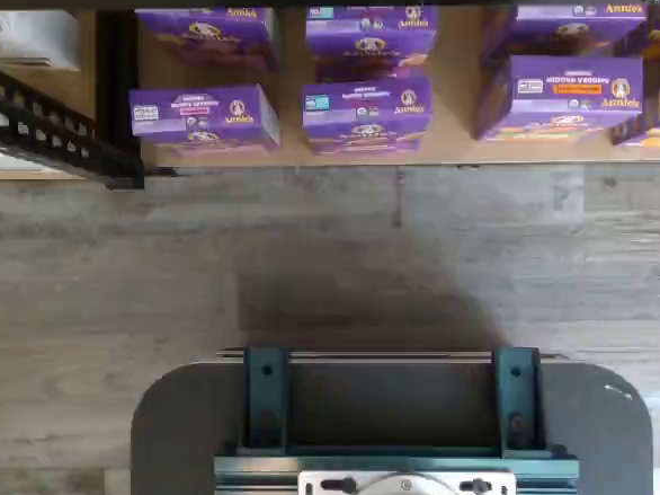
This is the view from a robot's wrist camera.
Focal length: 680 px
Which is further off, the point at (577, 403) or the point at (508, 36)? Depth comparison of the point at (577, 403) and the point at (508, 36): the farther is the point at (508, 36).
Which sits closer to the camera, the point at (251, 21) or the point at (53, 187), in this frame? Out of the point at (251, 21) and the point at (53, 187), closest to the camera is the point at (251, 21).
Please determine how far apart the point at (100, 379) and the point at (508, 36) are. Taking depth into account, the point at (100, 379) and the point at (508, 36) are 74.2 cm apart.
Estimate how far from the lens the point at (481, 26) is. From the viewpoint of this photo, the point at (481, 26) is 91.3 cm away.
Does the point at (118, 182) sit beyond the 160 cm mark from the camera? nope
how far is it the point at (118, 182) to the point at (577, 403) The distance from the point at (118, 182) to the point at (577, 403) is 66.3 cm.
